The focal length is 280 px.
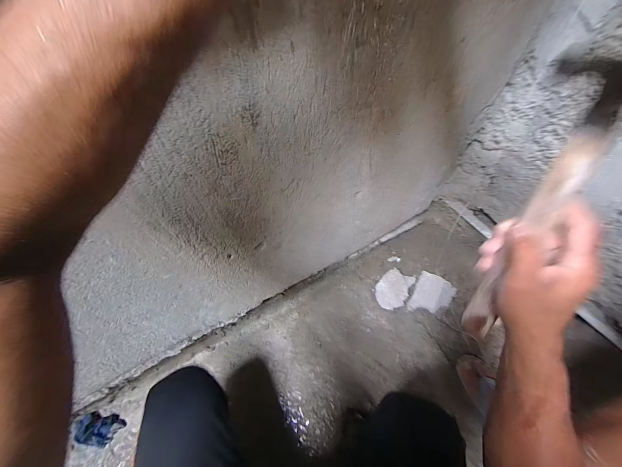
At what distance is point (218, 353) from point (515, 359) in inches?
29.97

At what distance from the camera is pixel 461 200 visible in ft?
2.549

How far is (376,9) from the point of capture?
295 millimetres

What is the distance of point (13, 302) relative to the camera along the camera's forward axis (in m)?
0.153

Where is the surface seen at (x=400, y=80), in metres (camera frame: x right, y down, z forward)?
(0.126, -0.215, 0.388)

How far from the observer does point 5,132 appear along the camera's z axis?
12.4 centimetres

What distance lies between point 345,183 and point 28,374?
0.450m

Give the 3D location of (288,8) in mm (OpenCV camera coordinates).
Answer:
(-21, -205, 253)

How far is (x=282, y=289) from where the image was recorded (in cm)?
72.7

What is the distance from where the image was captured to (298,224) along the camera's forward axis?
21.34 inches

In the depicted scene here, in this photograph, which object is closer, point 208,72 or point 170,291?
point 208,72

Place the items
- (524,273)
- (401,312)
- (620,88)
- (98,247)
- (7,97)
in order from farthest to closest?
1. (401,312)
2. (98,247)
3. (524,273)
4. (620,88)
5. (7,97)

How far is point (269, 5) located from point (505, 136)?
0.564 metres

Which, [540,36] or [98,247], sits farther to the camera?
[540,36]

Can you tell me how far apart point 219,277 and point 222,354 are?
1.372 feet

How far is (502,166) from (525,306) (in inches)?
18.31

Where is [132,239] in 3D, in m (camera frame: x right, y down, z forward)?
(-0.231, 0.008, 0.359)

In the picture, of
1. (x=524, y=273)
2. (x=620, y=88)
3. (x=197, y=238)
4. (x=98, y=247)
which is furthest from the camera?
(x=197, y=238)

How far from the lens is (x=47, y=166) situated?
138 mm

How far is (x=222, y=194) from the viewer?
1.237 ft

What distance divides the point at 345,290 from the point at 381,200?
0.336 meters

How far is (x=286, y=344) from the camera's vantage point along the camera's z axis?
2.678ft
